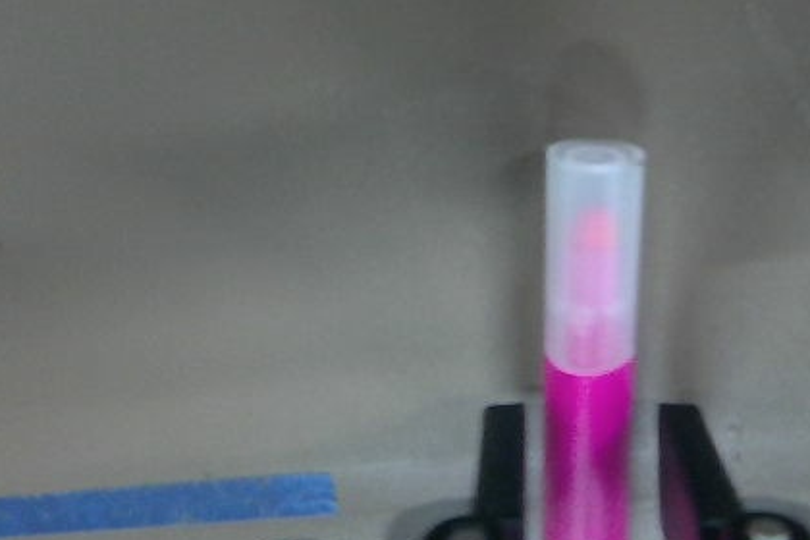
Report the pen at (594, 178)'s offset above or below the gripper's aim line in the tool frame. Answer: up by 2.1 in
